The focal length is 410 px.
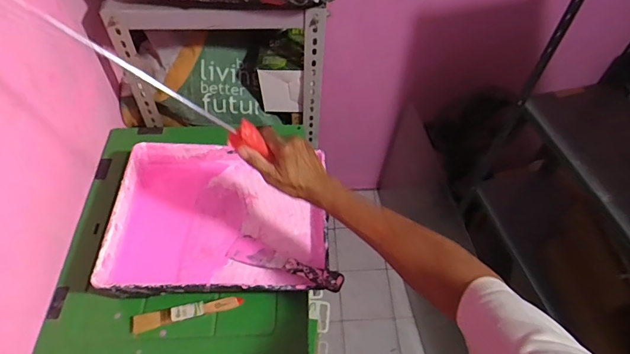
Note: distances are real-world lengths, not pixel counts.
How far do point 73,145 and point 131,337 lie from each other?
1.192 ft

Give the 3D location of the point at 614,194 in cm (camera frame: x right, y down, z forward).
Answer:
(80.6, 4.7, 111.7)

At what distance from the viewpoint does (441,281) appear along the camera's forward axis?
1.477 feet

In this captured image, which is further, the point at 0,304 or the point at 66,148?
the point at 66,148

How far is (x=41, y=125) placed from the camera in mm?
665

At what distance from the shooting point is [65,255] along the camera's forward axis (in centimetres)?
70.4

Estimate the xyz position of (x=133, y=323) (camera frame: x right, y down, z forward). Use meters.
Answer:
(-0.281, 0.227, 0.641)

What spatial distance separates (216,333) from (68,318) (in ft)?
0.773

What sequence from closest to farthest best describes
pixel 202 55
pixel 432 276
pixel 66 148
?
pixel 432 276 < pixel 66 148 < pixel 202 55

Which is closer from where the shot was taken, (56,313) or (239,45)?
(56,313)

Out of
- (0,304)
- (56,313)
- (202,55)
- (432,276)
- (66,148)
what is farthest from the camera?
(202,55)

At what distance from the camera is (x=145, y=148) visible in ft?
2.522

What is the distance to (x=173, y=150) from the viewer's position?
30.87 inches

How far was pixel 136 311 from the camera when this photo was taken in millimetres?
660

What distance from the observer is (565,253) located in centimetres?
125.7

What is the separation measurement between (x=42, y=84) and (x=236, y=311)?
1.575 feet

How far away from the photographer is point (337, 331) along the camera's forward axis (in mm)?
2477

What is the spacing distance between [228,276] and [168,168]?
0.255 meters

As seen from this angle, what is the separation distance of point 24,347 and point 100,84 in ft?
1.702

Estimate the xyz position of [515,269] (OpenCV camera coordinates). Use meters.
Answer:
(0.659, 0.303, 1.363)

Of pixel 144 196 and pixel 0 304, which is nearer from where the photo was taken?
pixel 0 304

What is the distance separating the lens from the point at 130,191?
73.2cm

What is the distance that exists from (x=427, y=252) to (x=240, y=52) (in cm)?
67.0
